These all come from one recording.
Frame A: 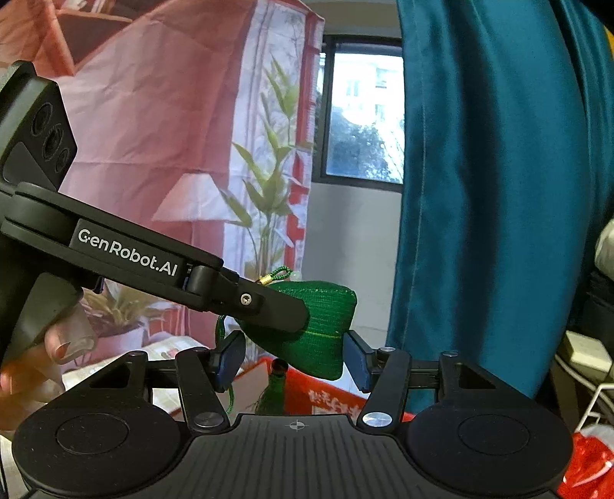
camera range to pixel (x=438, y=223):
14.2 inches
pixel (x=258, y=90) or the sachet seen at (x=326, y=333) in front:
the sachet seen at (x=326, y=333)
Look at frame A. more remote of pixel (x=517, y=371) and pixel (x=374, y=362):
pixel (x=517, y=371)
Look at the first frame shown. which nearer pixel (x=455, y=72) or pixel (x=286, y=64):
pixel (x=455, y=72)
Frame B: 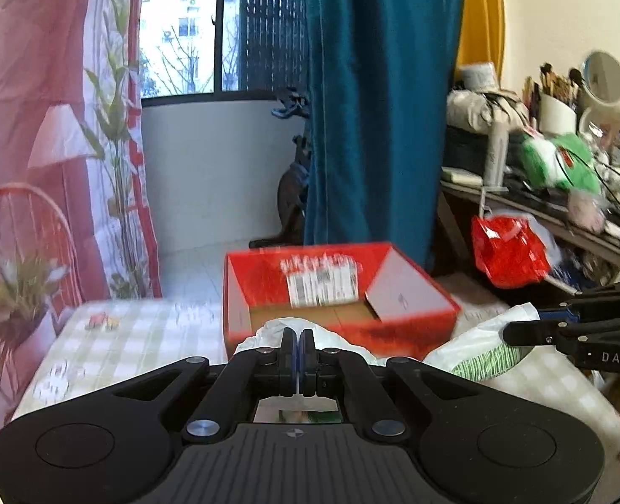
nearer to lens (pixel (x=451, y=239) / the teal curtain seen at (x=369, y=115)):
the teal curtain seen at (x=369, y=115)
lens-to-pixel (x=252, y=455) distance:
1.9 inches
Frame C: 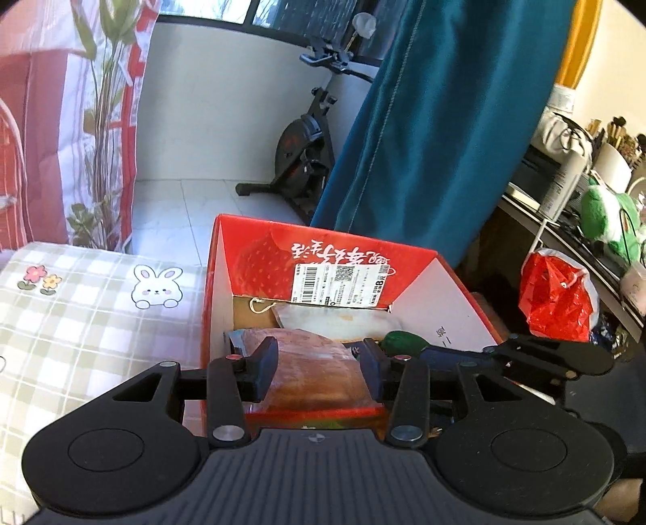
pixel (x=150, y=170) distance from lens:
63.7 inches
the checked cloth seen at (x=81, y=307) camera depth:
11.5 inches
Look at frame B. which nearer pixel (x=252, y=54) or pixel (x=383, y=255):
pixel (x=383, y=255)
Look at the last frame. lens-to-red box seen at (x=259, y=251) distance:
13.7 inches
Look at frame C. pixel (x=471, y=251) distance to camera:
30.9 inches
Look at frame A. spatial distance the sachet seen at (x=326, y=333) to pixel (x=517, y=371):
13.6 inches
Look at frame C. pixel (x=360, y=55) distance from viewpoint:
66.9 inches
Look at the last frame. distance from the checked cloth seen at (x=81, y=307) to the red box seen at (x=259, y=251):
9.6 inches
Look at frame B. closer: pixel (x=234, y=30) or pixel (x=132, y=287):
pixel (x=132, y=287)
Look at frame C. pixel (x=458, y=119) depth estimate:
14.2 inches
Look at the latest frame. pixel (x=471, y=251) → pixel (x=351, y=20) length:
75.5 inches
